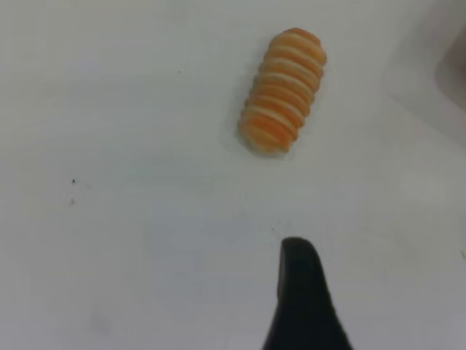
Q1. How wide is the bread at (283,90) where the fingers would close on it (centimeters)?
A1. 6.4 cm.

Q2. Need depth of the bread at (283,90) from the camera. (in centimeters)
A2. 49.1 cm.

